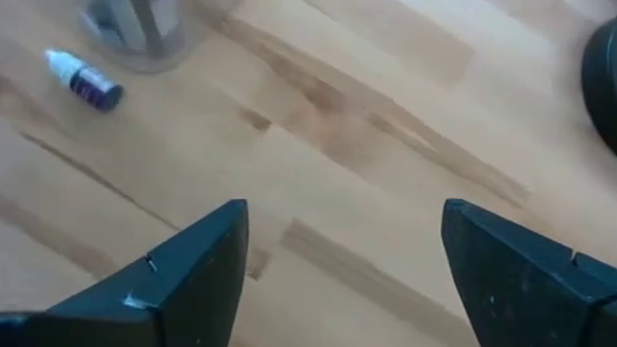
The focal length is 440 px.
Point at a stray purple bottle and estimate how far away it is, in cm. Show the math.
Pixel: (86, 79)
Edge pixels: (45, 55), (117, 103)
Size in pixels = √((117 - 45)² + (103 - 55)²) = 87 px
Real size ≈ 5.0 cm
Depth = focal length × real size / size in pixels = 440 × 5.0 / 87 = 25.3 cm
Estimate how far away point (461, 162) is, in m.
0.301
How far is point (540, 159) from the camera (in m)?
0.313
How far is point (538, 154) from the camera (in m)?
0.314
